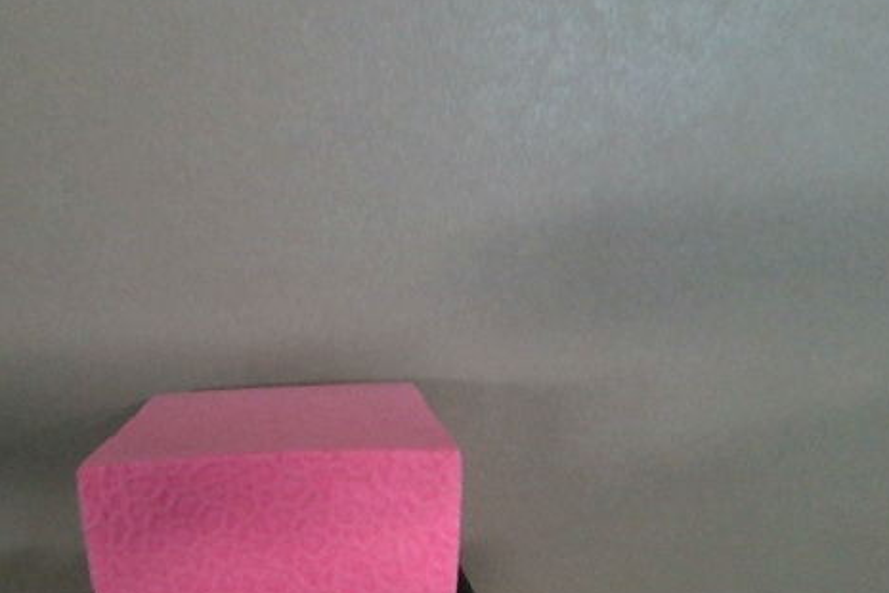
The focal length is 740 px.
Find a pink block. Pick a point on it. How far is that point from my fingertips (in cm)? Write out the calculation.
Where the fingertips would meet: pixel (290, 555), depth ~ 16.4 cm
Pink block: pixel (272, 527), depth ~ 11.4 cm
Ahead = object depth - fingertip depth = 11.4 - 16.4 = -5.0 cm
Right of the fingertips ~ 0.0 cm
Down from the fingertips ~ -2.3 cm
Total distance = sqrt(ahead**2 + right**2 + down**2) = sqrt((-5.0)**2 + 0.0**2 + (-2.3)**2) = 5.5 cm
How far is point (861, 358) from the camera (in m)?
0.178
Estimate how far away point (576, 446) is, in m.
0.181
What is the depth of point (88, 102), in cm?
17.7
